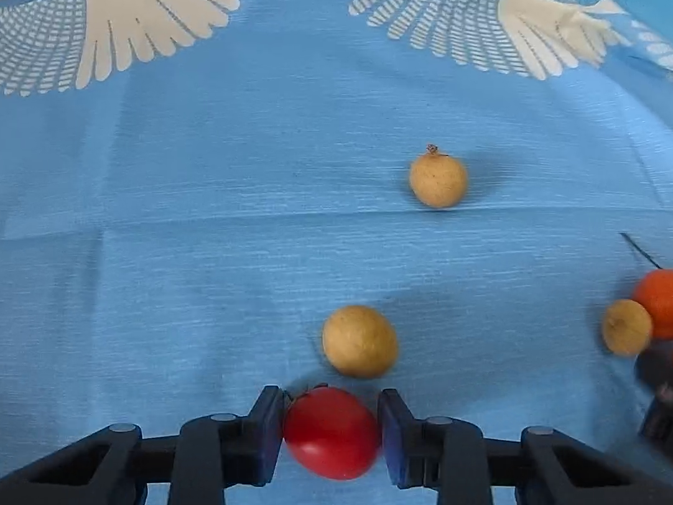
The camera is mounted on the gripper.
What's the actual width across the tan longan? Tell me briefly. -> 2.7 centimetres
Could you tell me whether the red tomato would fit into a gap 2 centimetres wide? Answer yes or no. -> no
Range to the red tomato? Answer in a sentence. -> It's about 13.4 centimetres away.
Please tell me the depth of the tan longan as seen from the camera. Tell me briefly. -> Depth: 16.1 centimetres.
